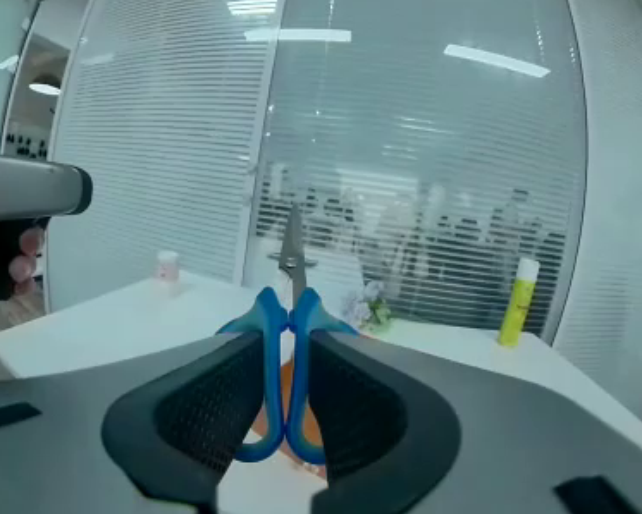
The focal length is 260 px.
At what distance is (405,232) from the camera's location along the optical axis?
28.98 inches

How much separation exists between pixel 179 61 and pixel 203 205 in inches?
20.89

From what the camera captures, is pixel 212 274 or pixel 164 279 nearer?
pixel 164 279

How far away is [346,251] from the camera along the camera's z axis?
0.764 metres

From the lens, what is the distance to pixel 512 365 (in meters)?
0.570

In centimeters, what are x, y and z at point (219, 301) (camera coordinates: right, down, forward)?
(-26.2, 12.3, 65.8)

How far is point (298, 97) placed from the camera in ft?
2.180

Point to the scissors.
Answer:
(269, 368)

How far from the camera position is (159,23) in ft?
2.020

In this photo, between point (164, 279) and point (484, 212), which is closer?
point (164, 279)

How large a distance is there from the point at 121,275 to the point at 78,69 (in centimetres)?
96.5

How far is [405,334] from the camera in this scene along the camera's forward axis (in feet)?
2.262

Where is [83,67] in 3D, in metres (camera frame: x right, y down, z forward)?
(-1.048, -0.782, 0.668)

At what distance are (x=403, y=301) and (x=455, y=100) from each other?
61.2 centimetres

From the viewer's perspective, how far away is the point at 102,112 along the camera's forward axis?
0.708 m

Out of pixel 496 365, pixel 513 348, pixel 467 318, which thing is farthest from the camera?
pixel 467 318

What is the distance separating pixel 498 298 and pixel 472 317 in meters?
0.098

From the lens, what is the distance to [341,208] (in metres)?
0.736
